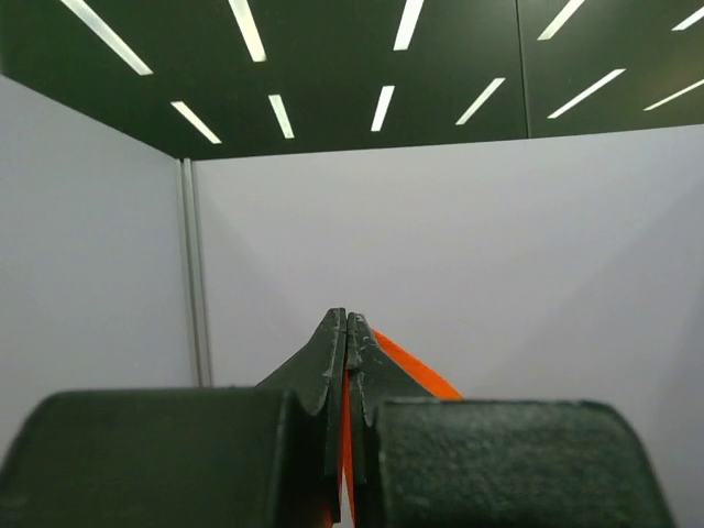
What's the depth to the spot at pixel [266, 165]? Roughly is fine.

83 cm

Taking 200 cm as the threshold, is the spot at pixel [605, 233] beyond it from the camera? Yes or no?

No

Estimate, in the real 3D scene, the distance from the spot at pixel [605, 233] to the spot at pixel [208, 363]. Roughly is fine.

83 cm

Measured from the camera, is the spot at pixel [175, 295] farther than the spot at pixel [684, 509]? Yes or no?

Yes

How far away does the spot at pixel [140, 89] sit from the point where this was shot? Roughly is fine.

177 cm

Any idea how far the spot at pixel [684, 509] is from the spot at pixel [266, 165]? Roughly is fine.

85 cm

